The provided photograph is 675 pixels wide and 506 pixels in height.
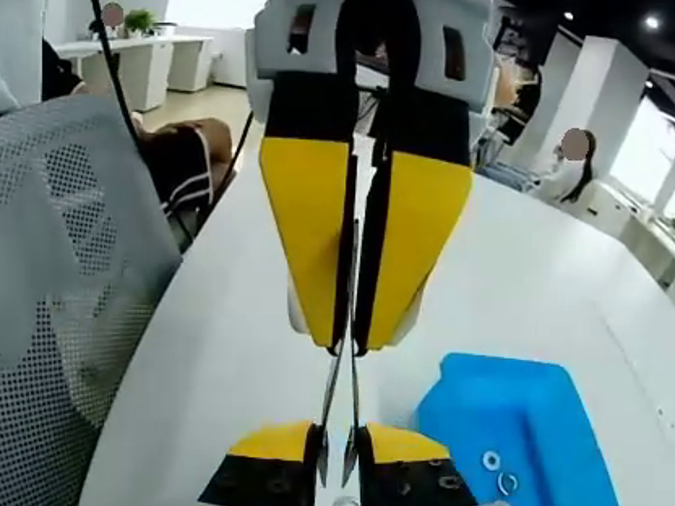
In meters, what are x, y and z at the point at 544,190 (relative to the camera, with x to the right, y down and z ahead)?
(1.280, -0.404, 1.832)

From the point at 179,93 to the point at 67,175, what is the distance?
13.553ft

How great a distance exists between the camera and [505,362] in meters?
0.208

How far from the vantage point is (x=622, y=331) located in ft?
1.312

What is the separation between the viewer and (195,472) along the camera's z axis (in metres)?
0.145

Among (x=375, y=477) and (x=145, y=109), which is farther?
(x=145, y=109)

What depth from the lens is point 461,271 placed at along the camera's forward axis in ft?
1.287

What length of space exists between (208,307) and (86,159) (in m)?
0.146

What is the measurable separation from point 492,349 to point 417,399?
0.369 ft

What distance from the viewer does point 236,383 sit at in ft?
0.658

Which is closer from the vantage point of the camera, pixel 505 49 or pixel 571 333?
pixel 571 333

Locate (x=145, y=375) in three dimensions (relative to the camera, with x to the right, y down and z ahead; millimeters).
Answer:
(-121, 75, 181)

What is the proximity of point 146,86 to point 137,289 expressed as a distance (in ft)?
10.674

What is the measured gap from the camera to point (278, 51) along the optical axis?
83mm

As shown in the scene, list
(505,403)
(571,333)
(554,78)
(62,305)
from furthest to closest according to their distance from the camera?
(554,78) → (571,333) → (505,403) → (62,305)

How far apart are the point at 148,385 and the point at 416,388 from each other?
18.6cm

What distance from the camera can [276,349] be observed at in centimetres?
23.2

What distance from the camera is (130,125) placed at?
0.708 ft

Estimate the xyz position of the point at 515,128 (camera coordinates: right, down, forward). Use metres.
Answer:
(1.296, -0.929, 2.165)

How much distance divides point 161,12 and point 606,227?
579.1 centimetres

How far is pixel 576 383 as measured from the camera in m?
0.281

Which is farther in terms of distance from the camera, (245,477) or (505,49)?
(505,49)

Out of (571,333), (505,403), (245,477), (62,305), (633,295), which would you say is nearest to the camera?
(245,477)
